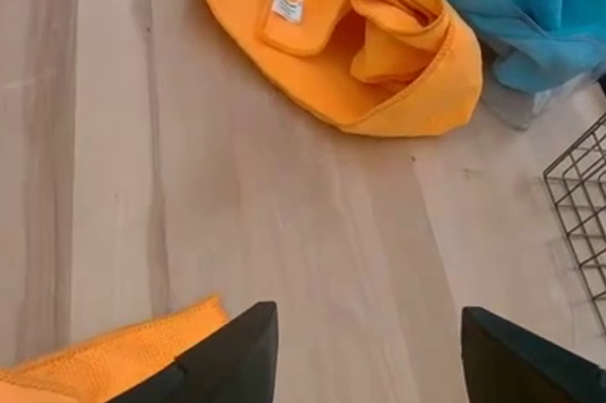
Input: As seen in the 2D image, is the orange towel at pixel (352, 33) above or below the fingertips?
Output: In the 2D image, the orange towel at pixel (352, 33) is above the fingertips.
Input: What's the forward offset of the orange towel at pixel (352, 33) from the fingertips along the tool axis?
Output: The orange towel at pixel (352, 33): 11.7 in.
